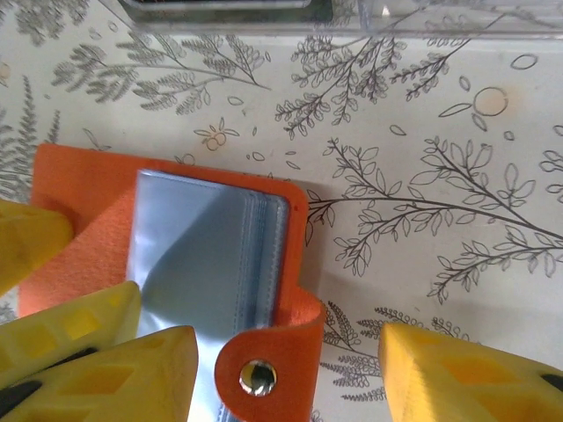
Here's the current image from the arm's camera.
Say whether I should move up or down, in my camera's view, to point at the card holder at 86,185. -> Up
In this picture, how far from the camera is the card holder at 86,185? -> About 15.2 cm
Operator check: the card holder at 86,185 left or right of TCP? -> Left
